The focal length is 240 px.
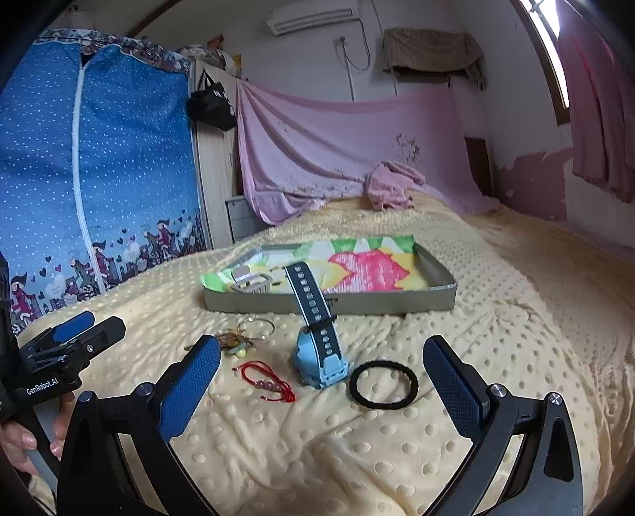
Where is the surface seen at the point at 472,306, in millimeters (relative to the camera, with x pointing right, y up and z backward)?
(200, -51, -271)

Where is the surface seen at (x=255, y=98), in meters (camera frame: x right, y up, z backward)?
(-0.512, 1.358, -1.566)

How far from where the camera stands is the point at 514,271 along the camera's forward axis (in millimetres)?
351

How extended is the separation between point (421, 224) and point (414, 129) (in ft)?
3.81

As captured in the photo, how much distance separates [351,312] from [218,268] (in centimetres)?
30.9

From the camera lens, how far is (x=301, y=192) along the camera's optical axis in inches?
55.84

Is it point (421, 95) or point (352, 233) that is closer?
point (352, 233)

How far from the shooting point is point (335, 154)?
157.2cm

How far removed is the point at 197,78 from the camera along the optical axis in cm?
107.1

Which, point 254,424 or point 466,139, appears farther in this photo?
point 466,139

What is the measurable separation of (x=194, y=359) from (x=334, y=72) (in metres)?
2.11

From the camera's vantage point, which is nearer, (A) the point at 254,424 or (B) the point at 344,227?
(A) the point at 254,424

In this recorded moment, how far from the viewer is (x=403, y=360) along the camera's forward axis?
0.20 metres

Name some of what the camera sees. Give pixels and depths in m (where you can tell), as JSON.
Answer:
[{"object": "black hair band", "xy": [383, 384]}, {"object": "grey tray", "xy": [390, 303], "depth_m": 0.279}, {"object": "blue fabric wardrobe", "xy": [99, 167]}, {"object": "blue watch", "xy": [317, 349], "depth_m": 0.177}, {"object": "red string bracelet", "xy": [266, 381]}]

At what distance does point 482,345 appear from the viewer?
19.3 cm

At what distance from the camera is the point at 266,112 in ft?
5.17

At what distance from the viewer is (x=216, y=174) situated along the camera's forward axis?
4.648ft

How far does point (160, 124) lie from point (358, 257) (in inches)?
45.96
